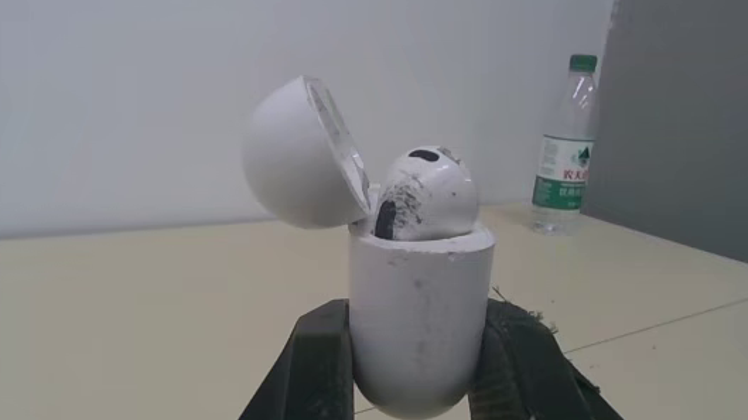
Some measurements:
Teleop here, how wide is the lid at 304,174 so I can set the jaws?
~0.015 metres
